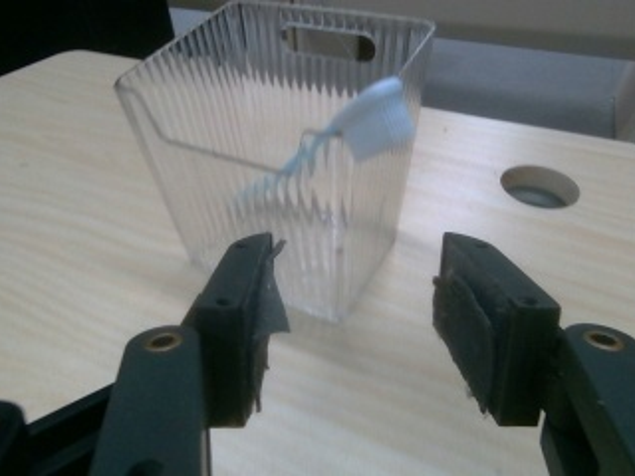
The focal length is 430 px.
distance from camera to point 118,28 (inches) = 47.5
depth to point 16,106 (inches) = 16.1
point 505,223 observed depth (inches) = 10.2
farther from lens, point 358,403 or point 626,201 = point 626,201
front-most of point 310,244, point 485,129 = point 310,244
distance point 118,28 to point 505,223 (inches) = 51.1
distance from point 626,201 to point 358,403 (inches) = 8.7
